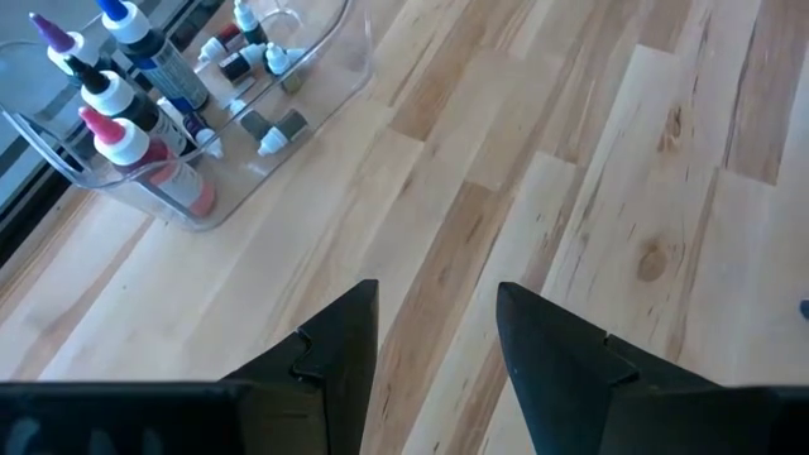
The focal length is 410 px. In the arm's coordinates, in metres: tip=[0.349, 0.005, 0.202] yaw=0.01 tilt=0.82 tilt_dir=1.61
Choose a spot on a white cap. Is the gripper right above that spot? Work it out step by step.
White cap: at (110, 101)
Where the gripper would land: (434, 385)
Error right in the picture: about -0.214 m
Error up in the picture: about 0.170 m
Picture right, in the arm's axes = (cos(yaw), sin(yaw)) = (cos(0.01), sin(0.01)) = (1.000, 0.010)
Picture up, in the arm's axes = (-sin(yaw), cos(yaw)) = (-0.010, 1.000)
Move = error right * picture right + error up * picture up = -0.214 * (1.000, 0.010) + 0.170 * (-0.010, 1.000) = (-0.216, 0.168) m
New position = tip + move = (0.349, 0.005) + (-0.216, 0.168) = (0.133, 0.173) m
Distance to move = sqrt((-0.216)^2 + 0.168^2) = 0.274 m
Lined up (within 0.02 m)? 0.274 >= 0.02, so no
